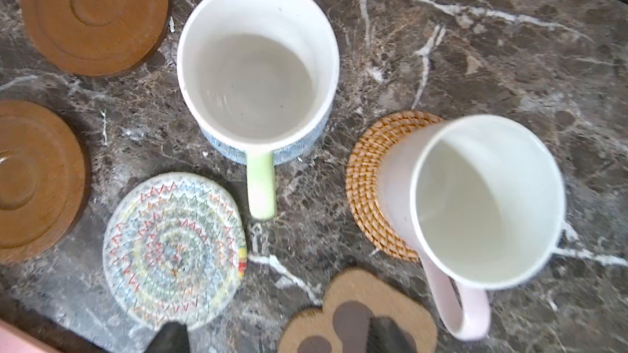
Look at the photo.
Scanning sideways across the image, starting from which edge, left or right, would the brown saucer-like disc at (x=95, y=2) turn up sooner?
left
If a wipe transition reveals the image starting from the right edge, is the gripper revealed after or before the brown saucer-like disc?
before
